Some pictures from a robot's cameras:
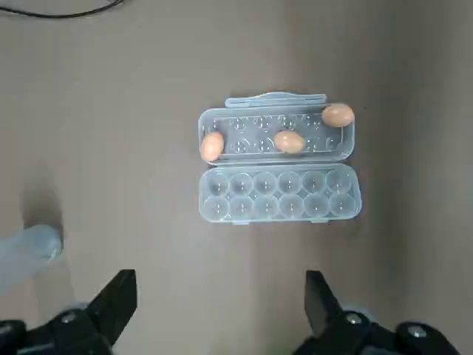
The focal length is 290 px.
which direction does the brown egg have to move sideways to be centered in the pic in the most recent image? left
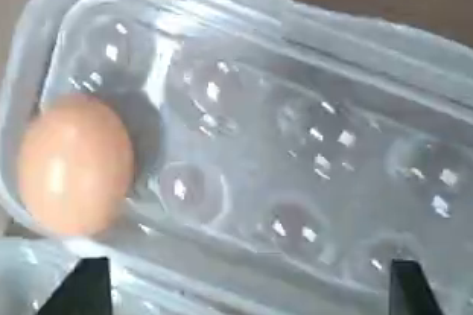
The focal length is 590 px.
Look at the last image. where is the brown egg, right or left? left
